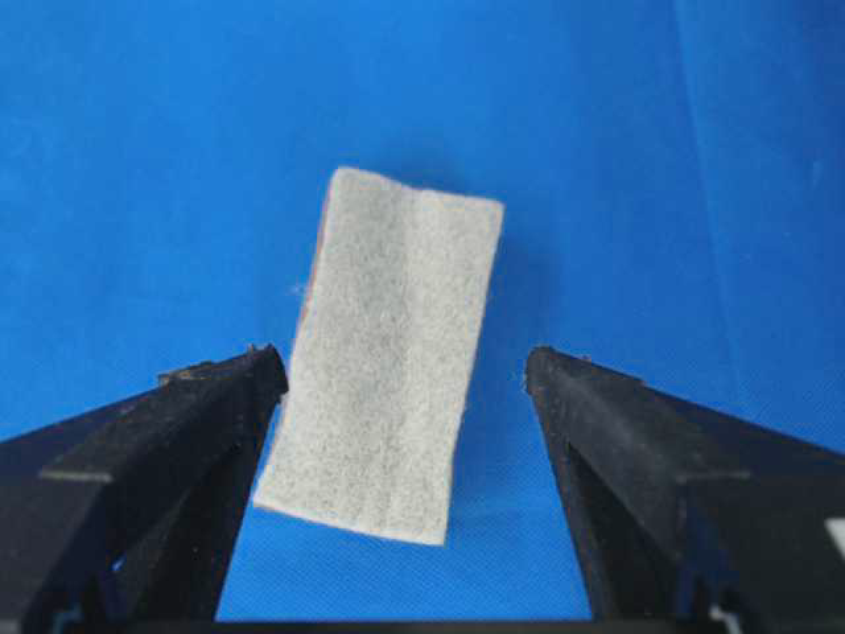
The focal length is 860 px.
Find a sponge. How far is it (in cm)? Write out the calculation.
Pixel: (383, 357)
Endpoints: (347, 527), (424, 190)
Apparent size = sqrt((424 - 347)^2 + (527 - 190)^2) = 346 px
True size: about 10.6 cm
Distance = focal length * true size / apparent size = 860 * 10.6 / 346 = 26.3 cm
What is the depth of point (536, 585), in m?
0.273
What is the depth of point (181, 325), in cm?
28.0
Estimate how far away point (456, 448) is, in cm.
28.0
